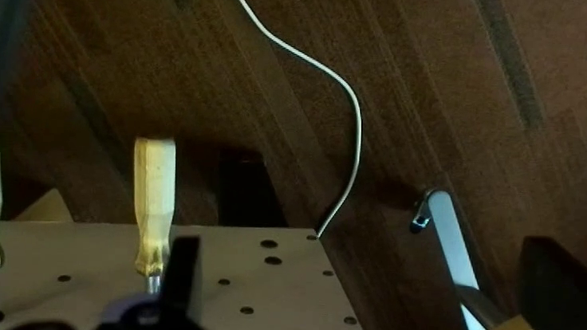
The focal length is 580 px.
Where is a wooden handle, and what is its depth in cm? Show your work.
Location: (155, 149)
Endpoints: (154, 139), (154, 274)
Span in pixels = 274 - 139 = 135 px
Actual span: about 12.0 cm
Distance from the camera = focal length * actual span / span in pixels = 580 * 12.0 / 135 = 51.6 cm
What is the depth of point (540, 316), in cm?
14.7
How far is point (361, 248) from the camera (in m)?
1.50
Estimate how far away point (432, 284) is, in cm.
154.0
